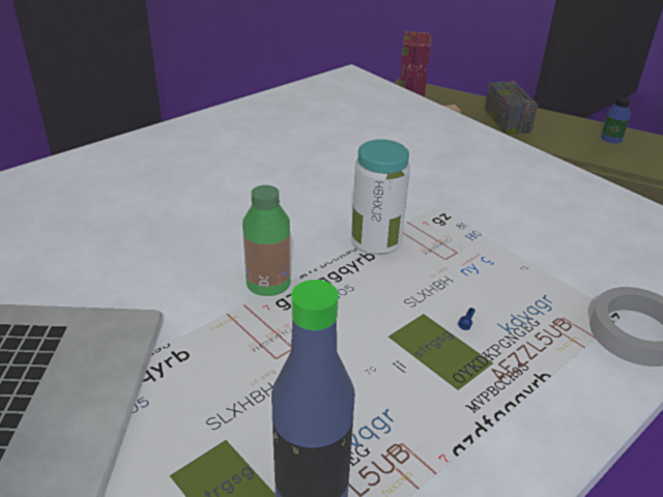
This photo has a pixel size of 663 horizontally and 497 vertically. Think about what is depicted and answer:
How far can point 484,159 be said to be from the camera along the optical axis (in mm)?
1054

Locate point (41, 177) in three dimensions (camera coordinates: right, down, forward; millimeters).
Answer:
(-409, -100, 972)

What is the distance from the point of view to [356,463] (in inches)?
23.61

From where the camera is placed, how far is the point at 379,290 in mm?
792

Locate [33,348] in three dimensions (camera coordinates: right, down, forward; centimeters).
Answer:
(-29.7, 10.0, 68.7)

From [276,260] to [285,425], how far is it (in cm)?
30.2

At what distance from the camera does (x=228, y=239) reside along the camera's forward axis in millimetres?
865

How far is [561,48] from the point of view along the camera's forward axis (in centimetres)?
232.0

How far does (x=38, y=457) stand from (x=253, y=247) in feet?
0.943

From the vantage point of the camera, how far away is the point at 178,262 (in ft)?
2.707

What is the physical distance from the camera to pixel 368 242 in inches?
32.80

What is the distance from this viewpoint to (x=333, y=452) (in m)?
0.485

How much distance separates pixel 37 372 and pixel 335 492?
327 mm

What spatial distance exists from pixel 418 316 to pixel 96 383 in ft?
1.120

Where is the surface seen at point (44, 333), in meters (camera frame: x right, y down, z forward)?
(-0.294, 0.087, 0.703)

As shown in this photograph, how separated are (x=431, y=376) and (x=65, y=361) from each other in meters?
0.363

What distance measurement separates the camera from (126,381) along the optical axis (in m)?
0.656
